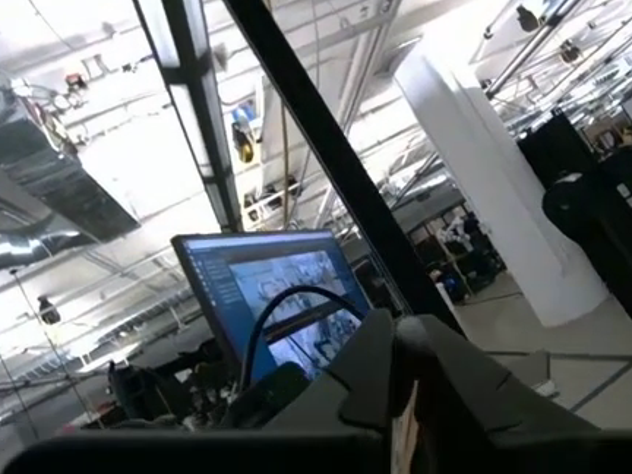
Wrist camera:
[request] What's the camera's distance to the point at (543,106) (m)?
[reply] about 5.32 metres
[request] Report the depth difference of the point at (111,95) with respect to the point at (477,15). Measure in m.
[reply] about -1.66 metres
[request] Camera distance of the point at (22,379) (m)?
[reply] about 4.34 metres
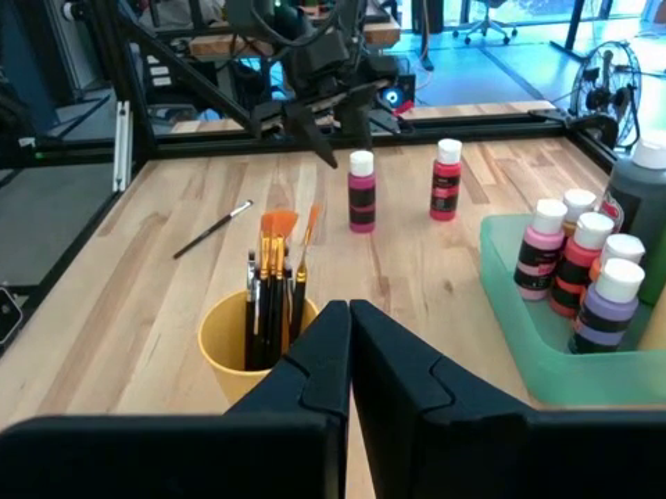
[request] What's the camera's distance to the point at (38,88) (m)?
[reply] about 3.25 metres
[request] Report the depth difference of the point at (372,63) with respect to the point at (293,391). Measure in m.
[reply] about 0.47 metres
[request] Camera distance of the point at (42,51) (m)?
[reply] about 3.31 metres
